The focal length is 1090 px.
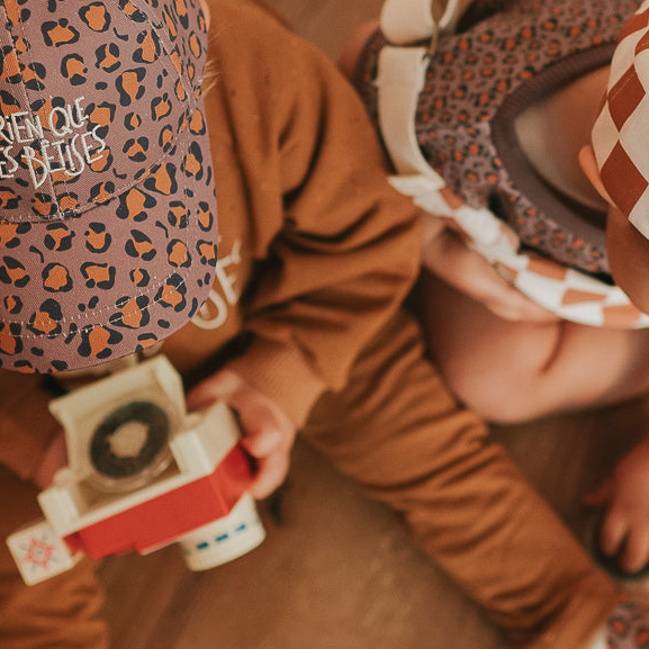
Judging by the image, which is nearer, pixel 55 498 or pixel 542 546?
pixel 55 498

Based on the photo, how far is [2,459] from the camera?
769 mm

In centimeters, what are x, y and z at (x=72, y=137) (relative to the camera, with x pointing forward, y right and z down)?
(51, -12, -9)

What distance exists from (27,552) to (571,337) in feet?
1.38

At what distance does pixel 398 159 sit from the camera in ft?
2.40

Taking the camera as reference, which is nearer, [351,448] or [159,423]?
[159,423]

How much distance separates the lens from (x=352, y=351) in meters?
0.76

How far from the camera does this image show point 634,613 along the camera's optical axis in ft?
2.69

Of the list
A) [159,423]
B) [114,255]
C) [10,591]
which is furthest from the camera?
[10,591]

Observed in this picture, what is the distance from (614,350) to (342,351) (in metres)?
0.22

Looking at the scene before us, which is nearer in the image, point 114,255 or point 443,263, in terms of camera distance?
point 114,255

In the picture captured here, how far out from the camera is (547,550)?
0.83 meters

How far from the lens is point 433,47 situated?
72 cm

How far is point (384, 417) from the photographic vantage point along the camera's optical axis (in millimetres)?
826

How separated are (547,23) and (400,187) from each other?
142 millimetres

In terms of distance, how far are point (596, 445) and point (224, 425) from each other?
0.36 m

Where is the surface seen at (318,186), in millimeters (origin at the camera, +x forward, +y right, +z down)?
(702, -3, -89)

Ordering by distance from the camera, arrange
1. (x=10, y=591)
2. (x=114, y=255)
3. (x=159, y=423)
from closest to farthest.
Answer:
(x=114, y=255) → (x=159, y=423) → (x=10, y=591)

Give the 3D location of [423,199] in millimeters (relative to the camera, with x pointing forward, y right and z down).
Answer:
(735, 67, -85)

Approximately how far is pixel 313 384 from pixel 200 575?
0.73 feet

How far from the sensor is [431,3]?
740mm

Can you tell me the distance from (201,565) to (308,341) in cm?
17

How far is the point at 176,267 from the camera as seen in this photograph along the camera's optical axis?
1.88 ft
